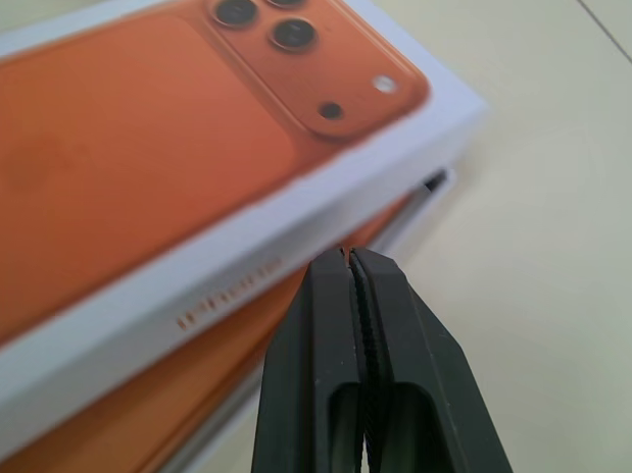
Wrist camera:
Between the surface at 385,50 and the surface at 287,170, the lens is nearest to the surface at 287,170.
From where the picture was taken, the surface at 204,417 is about 10.6 cm away.
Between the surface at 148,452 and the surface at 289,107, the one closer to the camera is the surface at 148,452.
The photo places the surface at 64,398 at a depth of 9.2 cm.
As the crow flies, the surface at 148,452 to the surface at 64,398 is 2.4 cm.
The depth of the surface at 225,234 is 10.0 cm.
